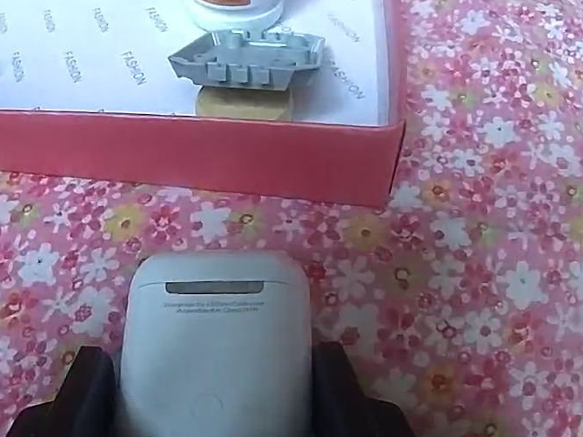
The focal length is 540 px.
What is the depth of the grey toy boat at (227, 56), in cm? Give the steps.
Real size ≈ 5.0 cm
Opposite edges: (172, 53), (320, 62)
Apparent size = √((320 - 172)² + (62 - 53)²) = 148 px
Depth = focal length × real size / apparent size = 540 × 5.0 / 148 = 18.2 cm
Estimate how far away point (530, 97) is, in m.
0.168
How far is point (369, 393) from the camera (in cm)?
11.9
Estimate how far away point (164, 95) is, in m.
0.190
